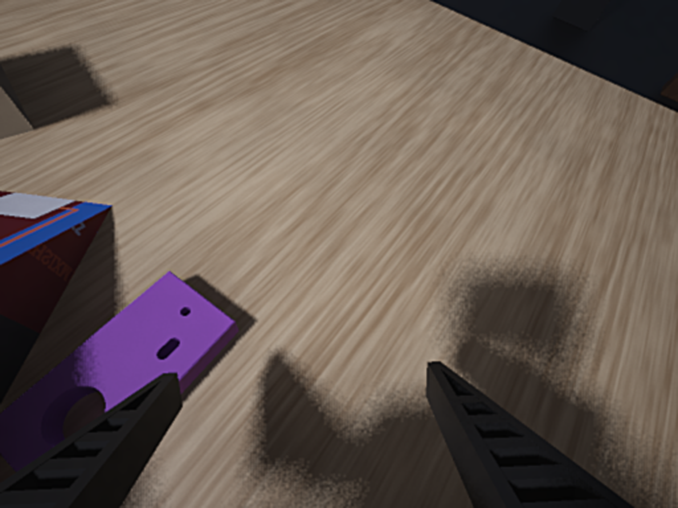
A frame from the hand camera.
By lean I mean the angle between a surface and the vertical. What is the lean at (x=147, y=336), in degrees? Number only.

90

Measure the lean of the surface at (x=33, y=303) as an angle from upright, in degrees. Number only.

0

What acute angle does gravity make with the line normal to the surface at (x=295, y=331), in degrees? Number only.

0

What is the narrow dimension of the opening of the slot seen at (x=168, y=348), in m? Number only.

0.005

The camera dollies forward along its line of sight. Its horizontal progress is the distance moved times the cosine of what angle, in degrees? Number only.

58

